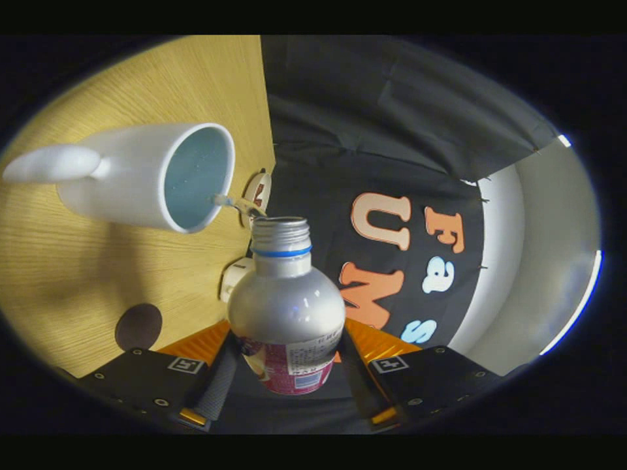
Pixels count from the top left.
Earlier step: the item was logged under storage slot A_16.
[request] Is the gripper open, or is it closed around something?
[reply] Closed around a bottle
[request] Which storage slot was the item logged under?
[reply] A_16
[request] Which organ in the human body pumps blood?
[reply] The heart
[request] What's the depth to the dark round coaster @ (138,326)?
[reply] Approximately 17.4 cm.
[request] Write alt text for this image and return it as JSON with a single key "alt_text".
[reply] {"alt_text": "Wrist-camera view of a silver bottle in front of a white mug on a wooden surface, with large colourful letters on a black cloth behind"}
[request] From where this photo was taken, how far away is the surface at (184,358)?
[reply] Approximately 6.4 cm.
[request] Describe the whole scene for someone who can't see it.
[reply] A fisheye view shows a silver metal bottle with a pink label between the jaws of a gripper. A white mug with a pale blue-green inside and a dark round disc are on a light wooden surface. Black cloth with large colourful letters fills much of the background.
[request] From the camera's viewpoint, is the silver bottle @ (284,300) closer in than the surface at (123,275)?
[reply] Yes.
